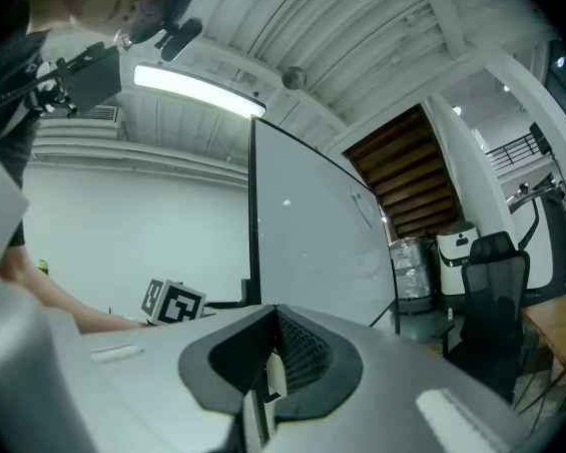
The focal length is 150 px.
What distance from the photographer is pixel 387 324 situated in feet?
5.700

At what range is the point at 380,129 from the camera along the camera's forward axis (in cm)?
173.8

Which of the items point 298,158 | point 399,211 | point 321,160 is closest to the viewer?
point 298,158

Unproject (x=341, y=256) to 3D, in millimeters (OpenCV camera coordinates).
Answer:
(245, 123, 611)

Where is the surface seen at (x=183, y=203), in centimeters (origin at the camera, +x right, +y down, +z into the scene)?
(-143.6, -33.9, 194.5)

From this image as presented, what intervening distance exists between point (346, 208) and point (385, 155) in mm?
1937

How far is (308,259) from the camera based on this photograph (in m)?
0.481

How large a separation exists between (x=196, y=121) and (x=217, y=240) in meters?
1.634

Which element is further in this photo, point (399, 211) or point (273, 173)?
point (399, 211)

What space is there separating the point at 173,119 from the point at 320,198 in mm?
2101

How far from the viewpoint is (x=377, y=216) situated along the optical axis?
1104mm

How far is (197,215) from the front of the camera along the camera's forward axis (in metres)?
2.017

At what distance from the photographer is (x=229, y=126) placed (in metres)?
1.724

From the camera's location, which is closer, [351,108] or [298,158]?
[298,158]

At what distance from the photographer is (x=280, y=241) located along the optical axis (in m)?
0.433

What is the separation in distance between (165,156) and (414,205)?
3.965 meters

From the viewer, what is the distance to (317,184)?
0.648 metres

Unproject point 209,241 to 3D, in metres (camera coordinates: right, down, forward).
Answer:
(-1.042, 0.203, 2.015)

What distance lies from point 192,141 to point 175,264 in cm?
171.8

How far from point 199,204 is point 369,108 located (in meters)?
2.615

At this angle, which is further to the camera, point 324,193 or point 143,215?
point 143,215

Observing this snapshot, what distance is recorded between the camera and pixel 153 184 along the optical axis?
175.1cm

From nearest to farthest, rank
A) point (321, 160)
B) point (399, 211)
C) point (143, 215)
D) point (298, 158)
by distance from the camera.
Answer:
1. point (298, 158)
2. point (321, 160)
3. point (143, 215)
4. point (399, 211)
